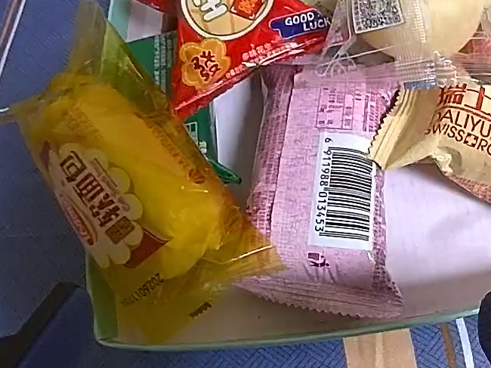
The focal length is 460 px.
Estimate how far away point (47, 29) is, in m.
0.261
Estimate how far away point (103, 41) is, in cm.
14.3
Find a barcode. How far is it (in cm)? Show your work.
Position in the image: (342, 209)
Endpoints: (316, 189), (374, 193)
Size in pixels = √((374 − 316)² + (193 − 189)²) = 58 px
True size ≈ 2.0 cm
Depth = focal length × true size ÷ size in pixels = 460 × 2.0 ÷ 58 = 15.9 cm
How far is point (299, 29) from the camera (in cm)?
17.3
